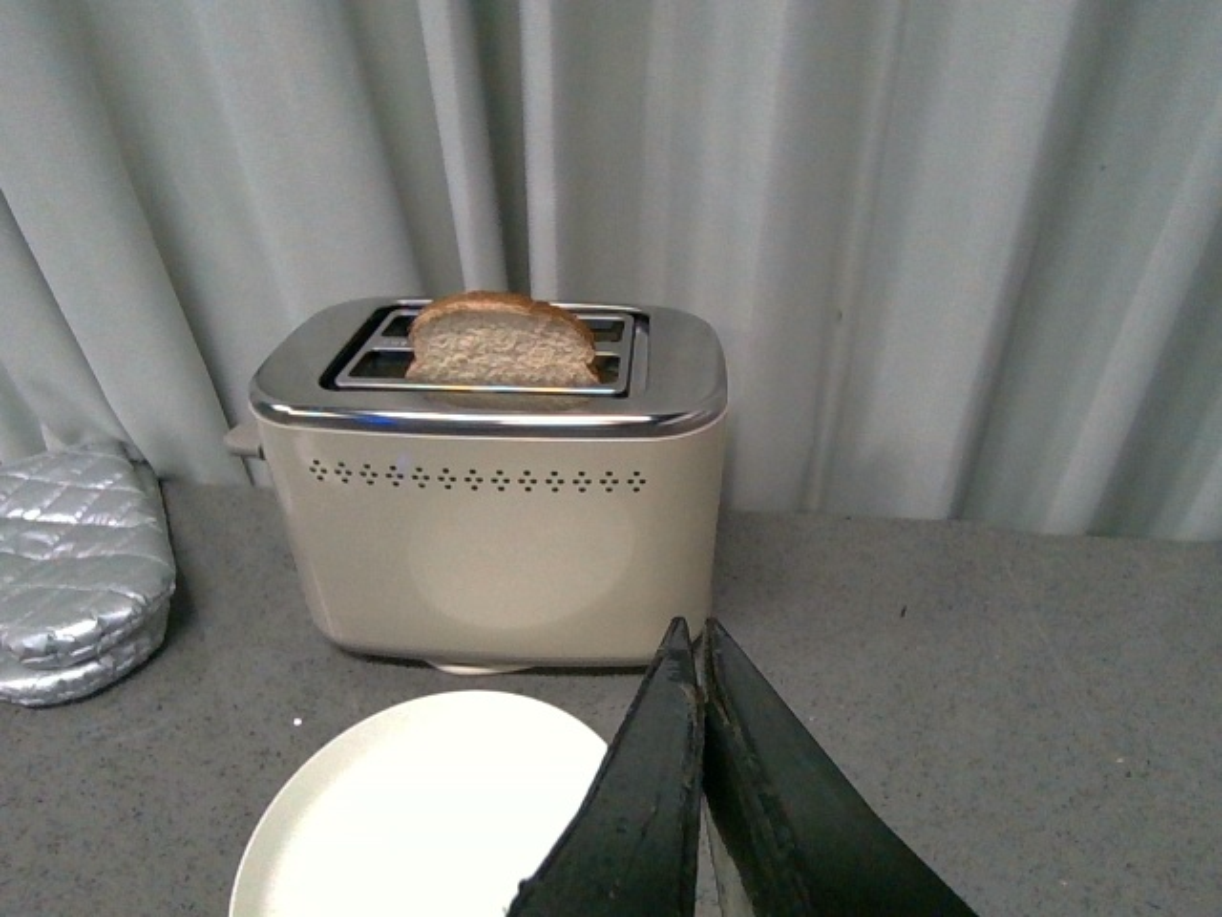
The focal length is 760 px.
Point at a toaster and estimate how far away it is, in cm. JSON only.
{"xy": [478, 526], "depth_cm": 39.2}
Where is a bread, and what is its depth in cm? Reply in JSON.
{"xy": [472, 339], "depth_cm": 37.1}
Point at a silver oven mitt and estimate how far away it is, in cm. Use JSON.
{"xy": [86, 562], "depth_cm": 48.8}
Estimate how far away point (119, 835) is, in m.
0.376
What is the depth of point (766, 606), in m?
0.516
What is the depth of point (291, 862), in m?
0.359
